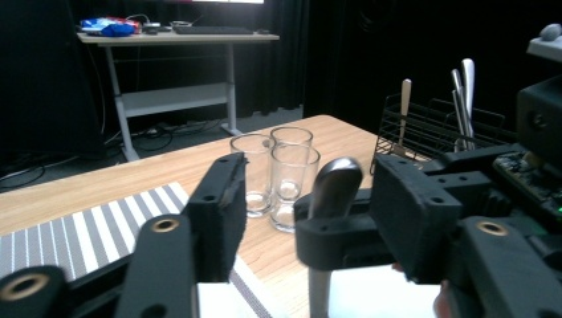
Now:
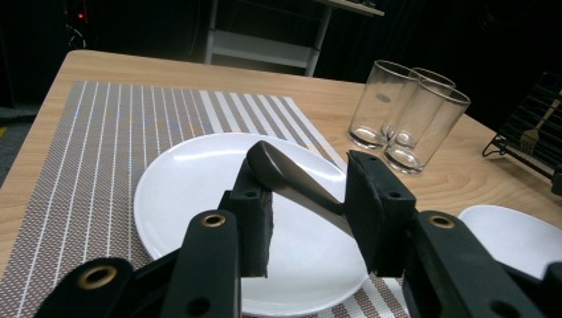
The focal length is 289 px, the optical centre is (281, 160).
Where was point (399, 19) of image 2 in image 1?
[299, 33]
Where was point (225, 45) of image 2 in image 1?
[138, 105]
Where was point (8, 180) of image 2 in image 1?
out of view
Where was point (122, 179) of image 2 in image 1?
out of view
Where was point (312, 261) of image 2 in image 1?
out of view
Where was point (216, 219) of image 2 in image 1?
on the gripper
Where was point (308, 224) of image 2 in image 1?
out of view
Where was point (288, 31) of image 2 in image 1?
[197, 73]
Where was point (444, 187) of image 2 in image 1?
hidden
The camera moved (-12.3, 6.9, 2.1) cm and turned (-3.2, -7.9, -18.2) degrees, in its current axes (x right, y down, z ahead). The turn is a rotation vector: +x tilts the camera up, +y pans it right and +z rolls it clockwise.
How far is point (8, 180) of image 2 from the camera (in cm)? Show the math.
Match in image 1: out of view, so can't triangulate
Estimated depth ≈ 21.7 cm
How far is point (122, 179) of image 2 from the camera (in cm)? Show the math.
Match in image 1: out of view, so can't triangulate
Estimated depth ≈ 24.6 cm
